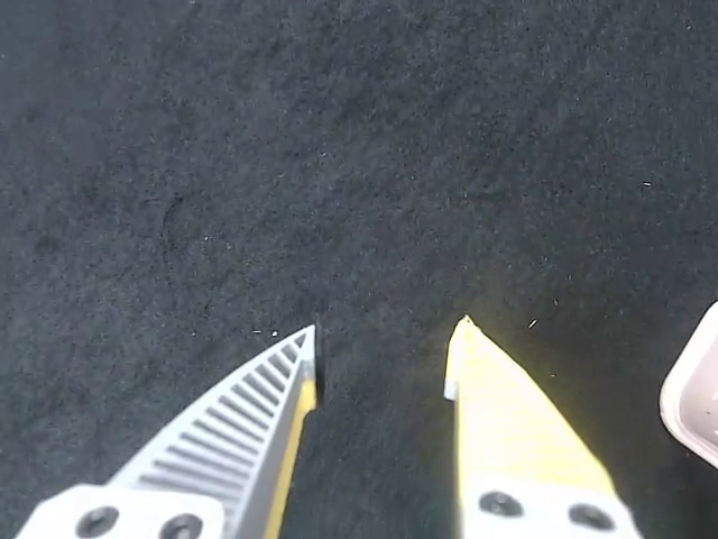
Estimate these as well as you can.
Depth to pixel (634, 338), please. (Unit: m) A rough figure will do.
Somewhere near 0.22 metres.
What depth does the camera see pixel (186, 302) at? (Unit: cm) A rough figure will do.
21 centimetres or so.
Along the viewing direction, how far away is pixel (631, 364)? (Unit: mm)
Looks like 223 millimetres.
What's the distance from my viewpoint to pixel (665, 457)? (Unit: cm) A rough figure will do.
Maybe 22 centimetres.
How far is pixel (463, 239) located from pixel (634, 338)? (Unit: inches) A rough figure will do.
Straight line: 3 inches.
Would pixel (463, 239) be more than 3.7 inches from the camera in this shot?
yes
